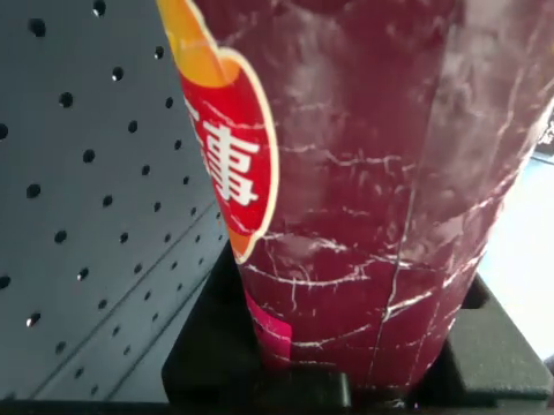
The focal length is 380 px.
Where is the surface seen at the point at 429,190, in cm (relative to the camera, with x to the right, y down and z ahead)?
(1.7, -0.2, 4.1)

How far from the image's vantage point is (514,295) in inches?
10.82

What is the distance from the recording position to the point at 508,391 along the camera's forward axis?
0.201ft

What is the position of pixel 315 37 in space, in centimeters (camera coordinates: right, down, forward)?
(0.4, -1.6, 3.5)

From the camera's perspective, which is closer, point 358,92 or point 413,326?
point 358,92

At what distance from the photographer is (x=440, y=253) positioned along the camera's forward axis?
0.047m

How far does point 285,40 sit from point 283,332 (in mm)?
43

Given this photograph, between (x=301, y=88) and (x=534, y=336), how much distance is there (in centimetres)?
29.7

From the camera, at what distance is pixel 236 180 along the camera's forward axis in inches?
1.87

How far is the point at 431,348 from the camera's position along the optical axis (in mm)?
63

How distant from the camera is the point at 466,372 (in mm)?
64

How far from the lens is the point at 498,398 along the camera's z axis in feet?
0.202

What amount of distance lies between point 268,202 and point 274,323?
23 mm

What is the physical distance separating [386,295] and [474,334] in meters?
0.033

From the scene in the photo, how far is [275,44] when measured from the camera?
36mm

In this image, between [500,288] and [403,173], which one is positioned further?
[500,288]

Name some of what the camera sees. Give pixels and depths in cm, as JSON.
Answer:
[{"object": "can", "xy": [373, 173], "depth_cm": 4.0}]

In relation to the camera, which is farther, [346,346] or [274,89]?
[346,346]
